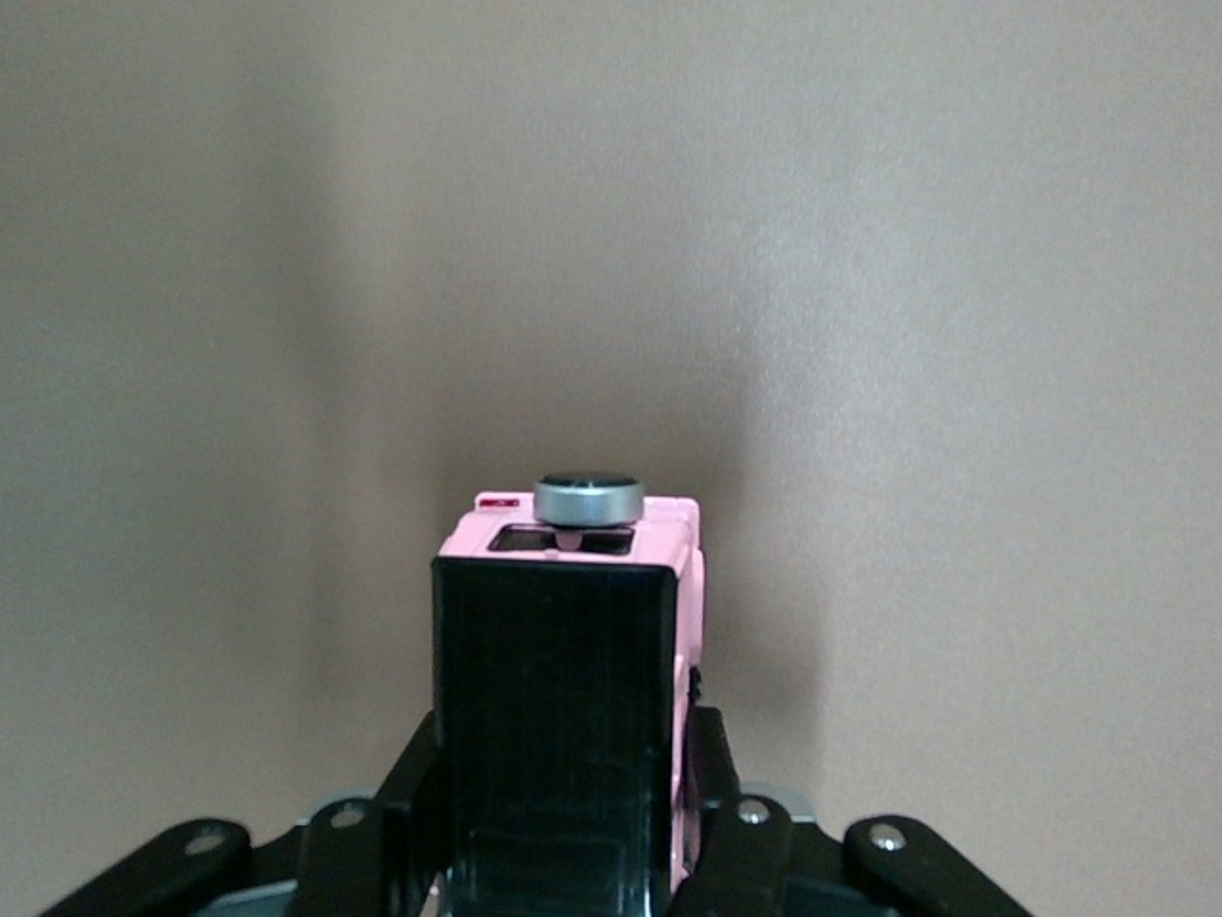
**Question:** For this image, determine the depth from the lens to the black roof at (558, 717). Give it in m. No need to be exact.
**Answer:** 0.12 m

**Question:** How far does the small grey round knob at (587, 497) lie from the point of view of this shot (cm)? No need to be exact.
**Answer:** 13 cm

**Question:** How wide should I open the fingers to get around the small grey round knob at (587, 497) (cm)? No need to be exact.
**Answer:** 1 cm

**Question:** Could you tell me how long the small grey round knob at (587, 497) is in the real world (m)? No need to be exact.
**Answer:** 0.02 m

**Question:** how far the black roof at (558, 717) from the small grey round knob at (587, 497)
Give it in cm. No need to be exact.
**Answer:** 4 cm

